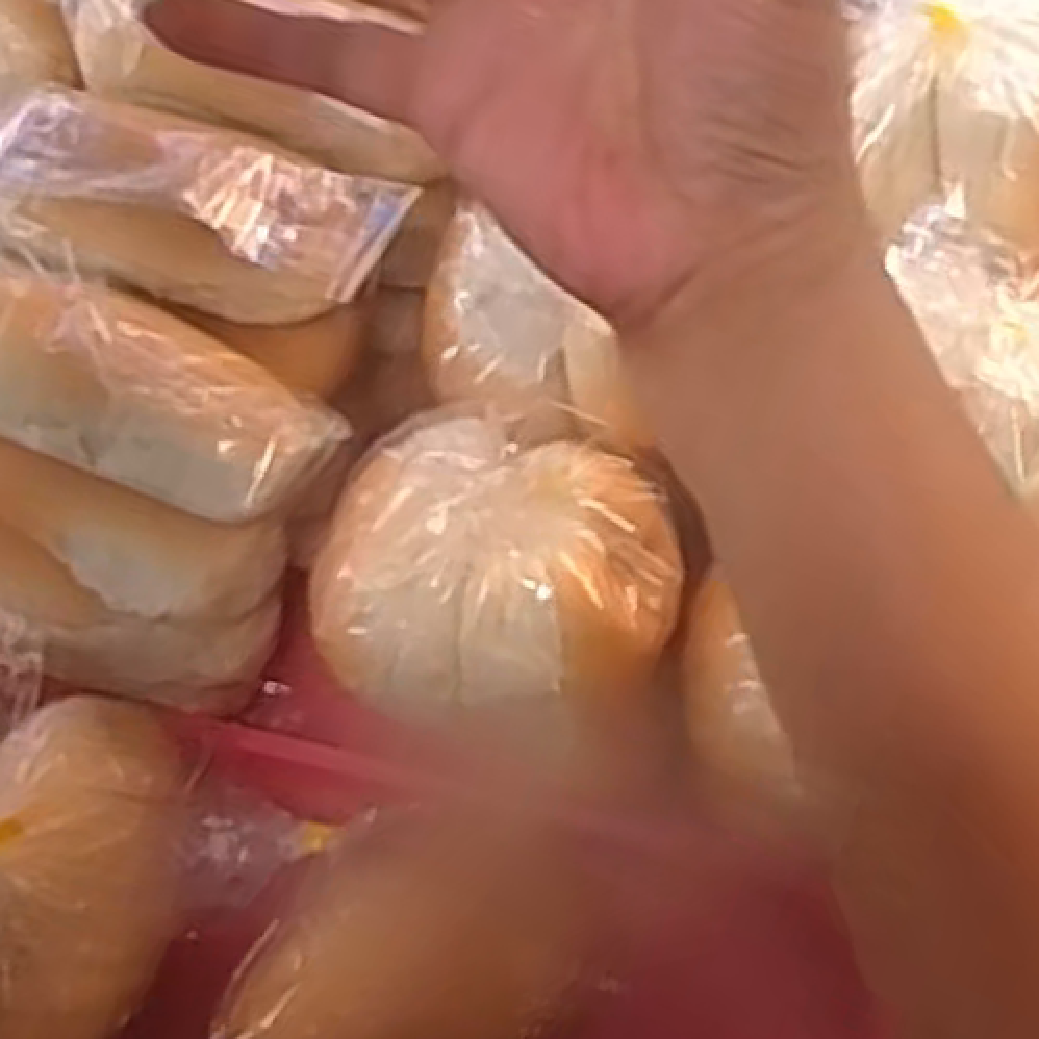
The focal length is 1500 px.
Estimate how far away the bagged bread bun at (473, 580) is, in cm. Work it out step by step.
Endpoints: (308, 580), (686, 580)
Actual size ≈ 11.8 cm
Size in the image = 686 - 308 = 378 px
Distance = focal length * actual size / size in the image = 1500 * 11.8 / 378 = 46.8 cm
